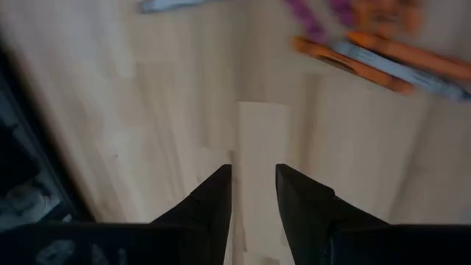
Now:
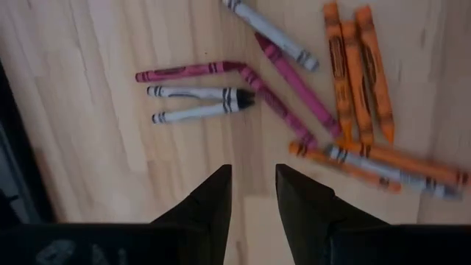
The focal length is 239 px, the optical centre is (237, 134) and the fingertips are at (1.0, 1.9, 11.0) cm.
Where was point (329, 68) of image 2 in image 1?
out of view
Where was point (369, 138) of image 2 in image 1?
[388, 29]
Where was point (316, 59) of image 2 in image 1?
out of view
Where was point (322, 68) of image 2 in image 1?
out of view
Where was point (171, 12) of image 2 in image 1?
out of view
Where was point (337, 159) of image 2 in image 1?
[346, 55]
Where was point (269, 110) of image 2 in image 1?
out of view
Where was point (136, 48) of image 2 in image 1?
out of view
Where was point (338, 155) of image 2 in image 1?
[348, 51]
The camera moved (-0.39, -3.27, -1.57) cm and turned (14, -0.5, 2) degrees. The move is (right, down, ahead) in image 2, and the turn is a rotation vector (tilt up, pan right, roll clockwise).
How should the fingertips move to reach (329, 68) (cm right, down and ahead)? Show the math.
Match in image 1: out of view, so can't triangulate
Estimated depth ≈ 16.3 cm
Right of the camera = (x − centre x) × depth / focal length = (329 − 237) × 16.3 / 239 = 6.3 cm
Down from the camera = (y − centre y) × depth / focal length = (68 − 134) × 16.3 / 239 = -4.5 cm
From the fingertips = (right, down, depth) − fingertips = (6.3, -4.5, 16.3) − (1.0, 1.9, 11.0) = (5.3, -6.4, 5.3) cm
Between the fingers? no
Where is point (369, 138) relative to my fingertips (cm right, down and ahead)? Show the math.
Match in image 1: (388, 29)
Lens distortion: small
Without the rotation = (388, 29) rotated by (-14, 0.5, -2) degrees = (377, 88)
Shift in y = 88 − 138 = -50 px
Pixels from centre = 88 − 134 = -46 px
Depth = (focal length × move down − pixels from centre × move ahead) / shift = (239 × (-3.27) − (-46) × (-1.57)) / (-50) = (-781.53 − 72.22) / (-50) = -853.75 / (-50) = 17.1 cm
Right of the camera = (x − centre x) × depth / focal length = (369 − 237) × 17.1 / 239 = 9.4 cm
Down from the camera = (y − centre y) × depth / focal length = (138 − 134) × 17.1 / 239 = 0.3 cm
From the fingertips = (right, down, depth) − fingertips = (9.4, 0.3, 17.1) − (1.0, 1.9, 11.0) = (8.4, -1.6, 6.1) cm
Between the fingers? no
